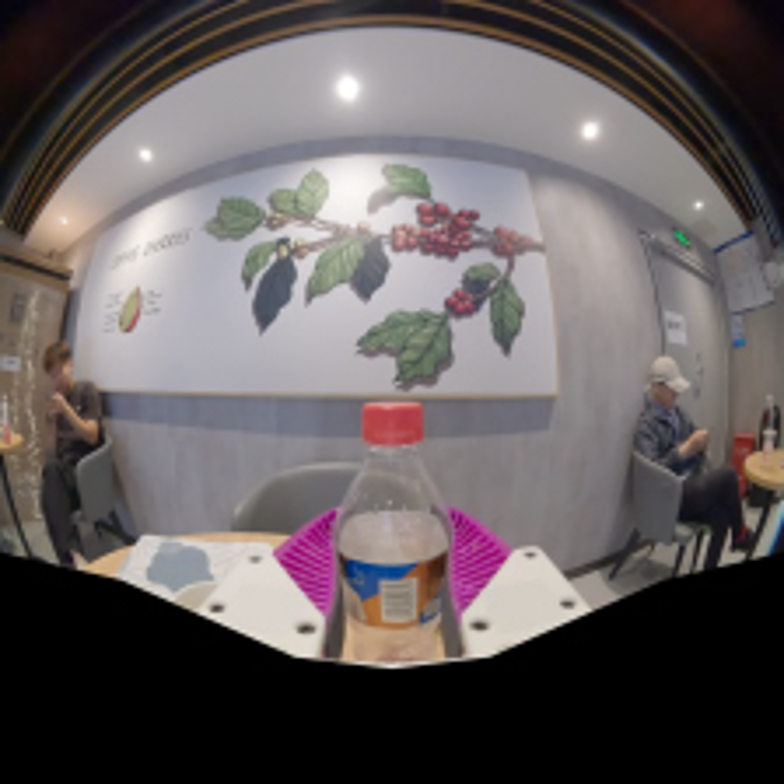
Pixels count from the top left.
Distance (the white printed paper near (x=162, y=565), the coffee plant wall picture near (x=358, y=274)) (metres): 1.200
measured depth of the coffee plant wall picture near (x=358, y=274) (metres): 1.213
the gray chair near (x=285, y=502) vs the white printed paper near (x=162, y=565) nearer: white printed paper
